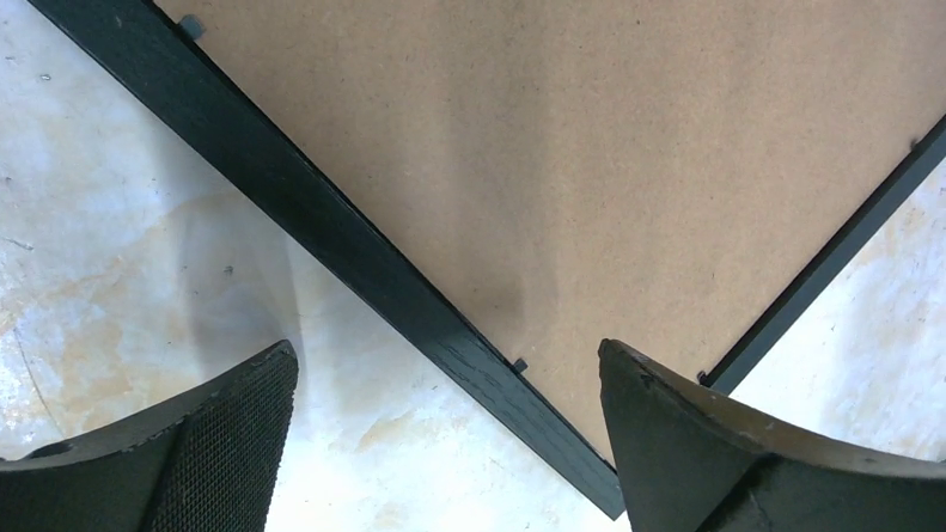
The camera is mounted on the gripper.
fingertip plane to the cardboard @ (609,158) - 6.7 centimeters
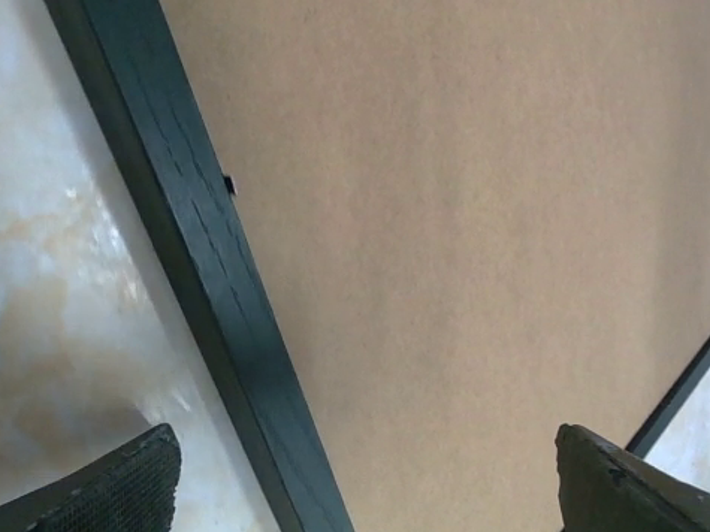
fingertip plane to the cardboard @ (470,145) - 9.5 centimeters
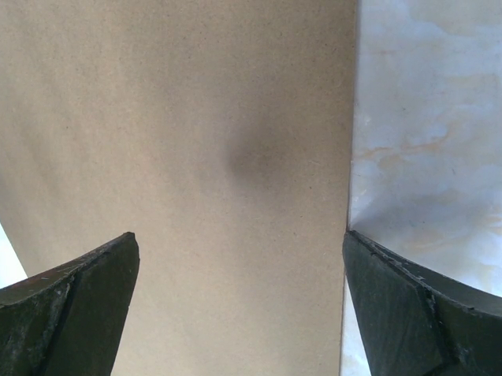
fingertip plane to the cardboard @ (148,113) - 6.5 centimeters
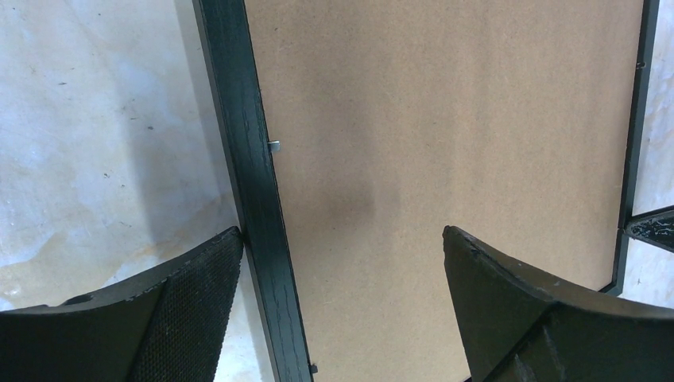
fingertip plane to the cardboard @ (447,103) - 8.1 centimeters
